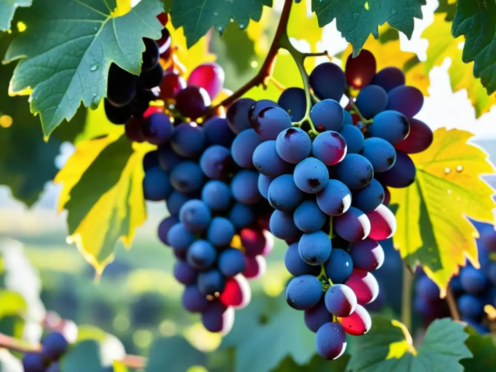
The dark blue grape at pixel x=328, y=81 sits 41.1 cm from the camera.
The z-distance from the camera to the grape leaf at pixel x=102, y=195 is 50.9 cm.
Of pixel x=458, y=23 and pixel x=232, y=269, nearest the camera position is pixel x=458, y=23.
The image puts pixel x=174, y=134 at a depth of 45.3 cm.
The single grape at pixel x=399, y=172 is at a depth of 41.5 cm.
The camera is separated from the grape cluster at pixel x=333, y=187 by 37.5 cm.
